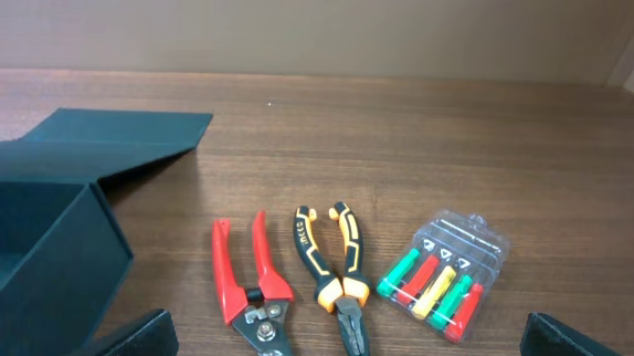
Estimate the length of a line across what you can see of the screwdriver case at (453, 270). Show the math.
Actual size ≈ 7.2 cm
Endpoints: (411, 243), (487, 293)
Size in the image = √((487 − 411)² + (293 − 243)²) = 91 px
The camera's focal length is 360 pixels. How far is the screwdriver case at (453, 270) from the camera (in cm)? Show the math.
Depth = focal length × actual size ÷ size in the image = 360 × 7.2 ÷ 91 = 28.5 cm
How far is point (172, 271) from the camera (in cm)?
28.5
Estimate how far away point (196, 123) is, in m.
0.455
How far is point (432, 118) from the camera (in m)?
0.497
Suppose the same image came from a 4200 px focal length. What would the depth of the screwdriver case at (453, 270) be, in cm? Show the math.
Depth = focal length × actual size ÷ size in the image = 4200 × 7.2 ÷ 91 = 332.3 cm
